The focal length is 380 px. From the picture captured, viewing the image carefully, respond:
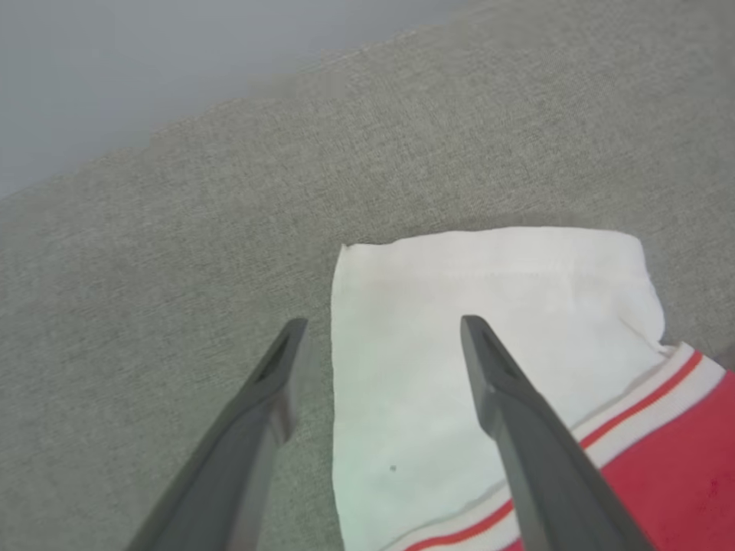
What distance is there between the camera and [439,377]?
0.495ft

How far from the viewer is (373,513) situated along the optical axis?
14.7 cm

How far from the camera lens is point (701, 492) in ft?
0.46

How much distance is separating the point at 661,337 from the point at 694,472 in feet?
0.18

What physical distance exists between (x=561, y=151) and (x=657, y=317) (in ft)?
0.28

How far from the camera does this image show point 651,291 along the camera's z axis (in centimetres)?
15.1

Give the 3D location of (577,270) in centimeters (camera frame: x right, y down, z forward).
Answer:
(8.9, -0.2, 15.4)

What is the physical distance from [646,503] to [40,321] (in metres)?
0.27

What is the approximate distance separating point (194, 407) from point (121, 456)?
0.125 feet

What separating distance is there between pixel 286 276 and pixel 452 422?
9.2 centimetres

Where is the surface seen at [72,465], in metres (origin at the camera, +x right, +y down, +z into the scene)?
(-0.127, 0.082, 0.166)

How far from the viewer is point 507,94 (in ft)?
0.57

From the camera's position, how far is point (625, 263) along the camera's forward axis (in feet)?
0.50

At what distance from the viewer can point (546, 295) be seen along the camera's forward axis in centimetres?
15.5

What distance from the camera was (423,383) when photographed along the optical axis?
0.15 m

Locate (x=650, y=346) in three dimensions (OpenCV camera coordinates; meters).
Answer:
(0.118, 0.030, 0.148)

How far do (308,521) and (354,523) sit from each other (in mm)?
20

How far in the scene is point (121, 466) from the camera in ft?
0.54
